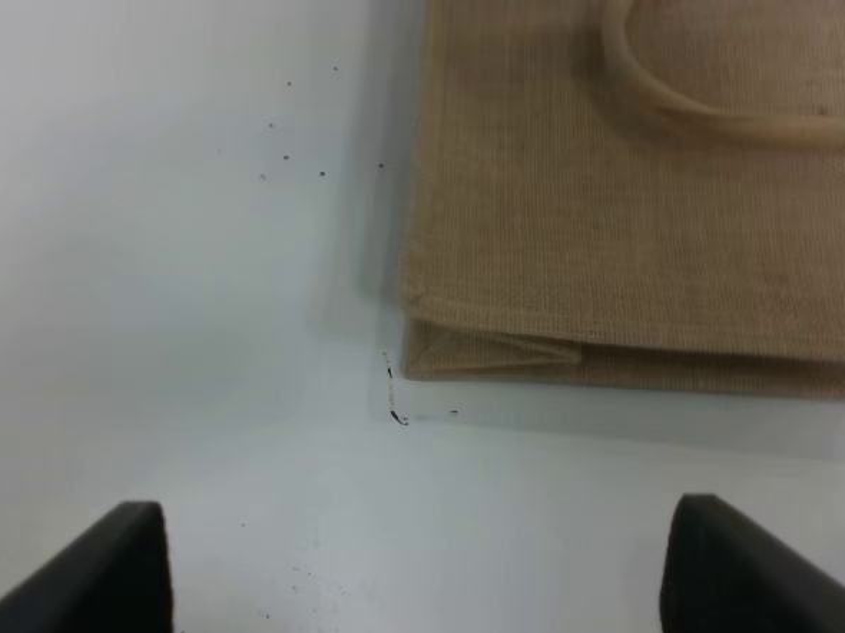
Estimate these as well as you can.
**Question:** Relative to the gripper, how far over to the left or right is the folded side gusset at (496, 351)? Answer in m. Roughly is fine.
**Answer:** right by 0.04m

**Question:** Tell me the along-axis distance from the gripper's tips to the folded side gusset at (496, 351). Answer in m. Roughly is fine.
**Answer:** 0.22m

